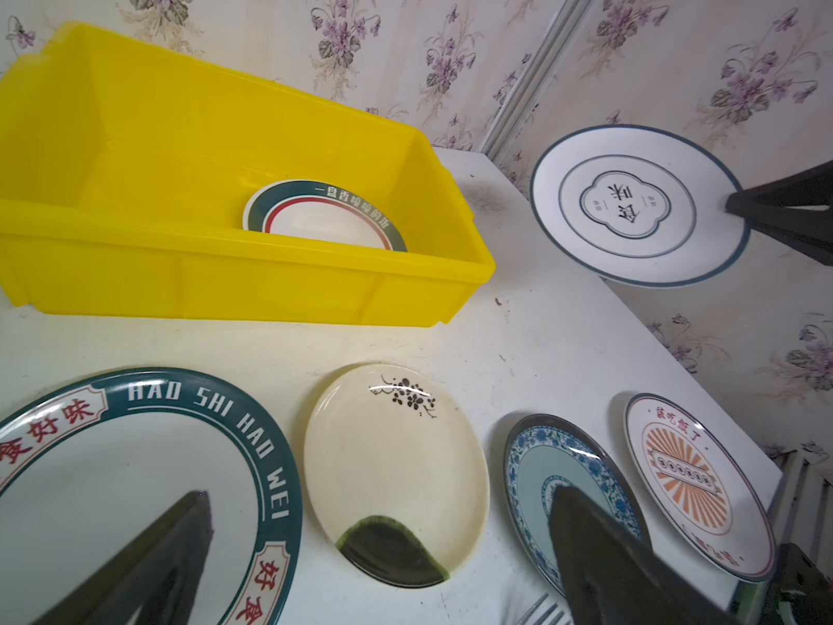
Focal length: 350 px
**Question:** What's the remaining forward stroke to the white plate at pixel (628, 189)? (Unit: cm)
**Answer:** 27.2 cm

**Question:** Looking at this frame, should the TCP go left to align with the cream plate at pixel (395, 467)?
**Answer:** no

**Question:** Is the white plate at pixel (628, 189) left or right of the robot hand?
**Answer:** right

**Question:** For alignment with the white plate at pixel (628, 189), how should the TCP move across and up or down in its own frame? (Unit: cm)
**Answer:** right: 23.0 cm and up: 3.4 cm

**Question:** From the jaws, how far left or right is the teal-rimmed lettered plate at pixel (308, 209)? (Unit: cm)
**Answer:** left: 7.9 cm

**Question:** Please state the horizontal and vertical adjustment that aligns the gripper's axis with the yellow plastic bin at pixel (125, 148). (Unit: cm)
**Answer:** left: 26.6 cm and up: 6.2 cm

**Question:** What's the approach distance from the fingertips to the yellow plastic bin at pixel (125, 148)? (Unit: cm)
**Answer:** 34.1 cm

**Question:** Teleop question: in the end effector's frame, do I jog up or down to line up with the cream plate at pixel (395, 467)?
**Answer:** down

